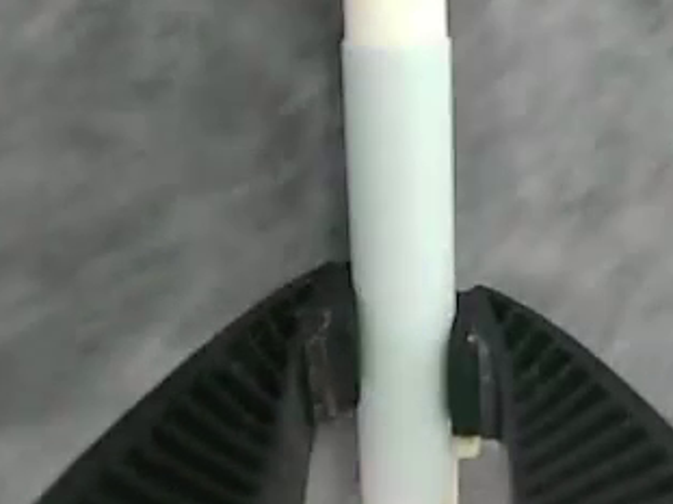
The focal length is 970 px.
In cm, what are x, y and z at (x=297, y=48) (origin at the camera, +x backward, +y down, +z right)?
(-11.9, -2.5, -0.5)

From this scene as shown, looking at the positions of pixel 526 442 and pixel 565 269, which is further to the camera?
pixel 565 269

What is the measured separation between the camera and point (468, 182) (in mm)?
128

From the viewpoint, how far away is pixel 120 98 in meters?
0.12

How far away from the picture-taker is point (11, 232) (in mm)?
123

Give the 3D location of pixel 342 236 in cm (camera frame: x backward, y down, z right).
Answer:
(-12.8, -0.2, 0.1)

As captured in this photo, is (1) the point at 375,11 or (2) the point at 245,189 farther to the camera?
(2) the point at 245,189

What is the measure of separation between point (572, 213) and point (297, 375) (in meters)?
0.05

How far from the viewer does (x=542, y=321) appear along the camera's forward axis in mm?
116

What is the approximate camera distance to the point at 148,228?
0.12 meters

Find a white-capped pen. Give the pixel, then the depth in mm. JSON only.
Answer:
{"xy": [397, 109], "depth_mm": 106}

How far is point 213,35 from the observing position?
117 mm

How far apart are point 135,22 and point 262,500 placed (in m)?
0.06

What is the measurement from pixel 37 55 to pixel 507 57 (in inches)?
2.20

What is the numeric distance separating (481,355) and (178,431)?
0.03 meters

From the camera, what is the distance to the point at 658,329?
14.0 cm

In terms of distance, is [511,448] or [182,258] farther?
[182,258]

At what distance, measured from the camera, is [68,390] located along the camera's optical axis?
0.13m
